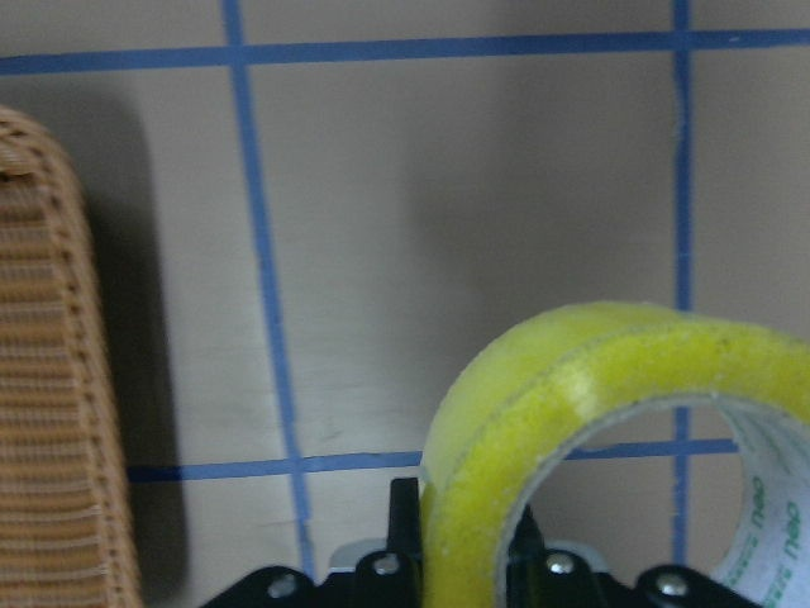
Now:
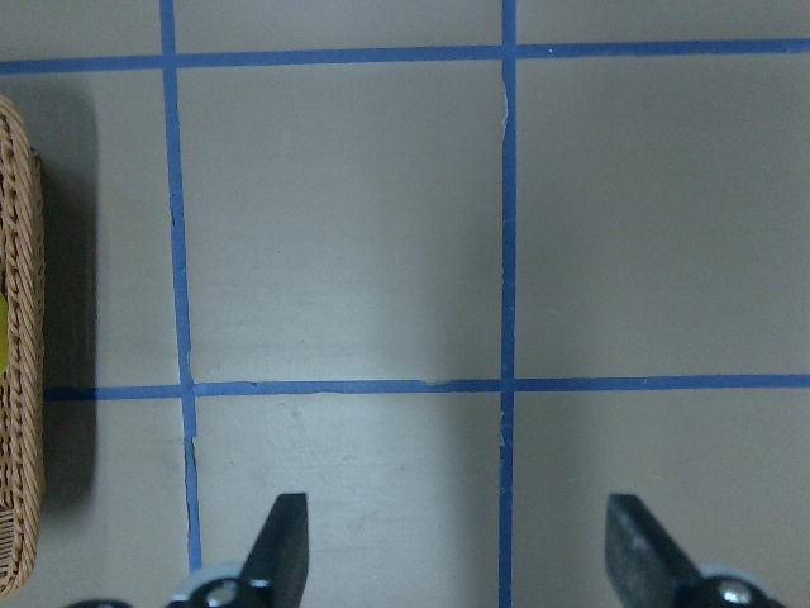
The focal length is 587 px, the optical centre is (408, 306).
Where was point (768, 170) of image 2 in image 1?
out of view
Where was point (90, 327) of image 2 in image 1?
[161, 395]
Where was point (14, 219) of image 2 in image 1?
[73, 289]
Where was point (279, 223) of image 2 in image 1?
[397, 262]
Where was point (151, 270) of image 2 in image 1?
[235, 323]
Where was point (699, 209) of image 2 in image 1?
out of view
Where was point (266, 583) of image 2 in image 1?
on the gripper
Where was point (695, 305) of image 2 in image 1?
out of view
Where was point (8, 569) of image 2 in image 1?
out of view
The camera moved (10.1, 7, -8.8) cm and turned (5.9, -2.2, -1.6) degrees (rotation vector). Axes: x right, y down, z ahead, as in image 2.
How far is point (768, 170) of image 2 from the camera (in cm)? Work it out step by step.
Same point in image 1: out of view, so can't triangulate
Estimated depth ≈ 41.7 cm
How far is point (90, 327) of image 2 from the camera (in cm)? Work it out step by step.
Same point in image 1: (161, 395)
Lens distortion: small
Corrected for the turn = (161, 395) rotated by (-5.9, 2.2, 1.6) degrees = (179, 449)
Shift in y = 449 − 327 = 122 px
Pixels from centre = 449 − 306 = 143 px
Depth = (focal length × move down − pixels from centre × move ahead) / shift = (587 × 7 − 143 × (-8.8)) / 122 = (4109 − (-1258.4)) / 122 = 5367.4 / 122 = 44.0 cm
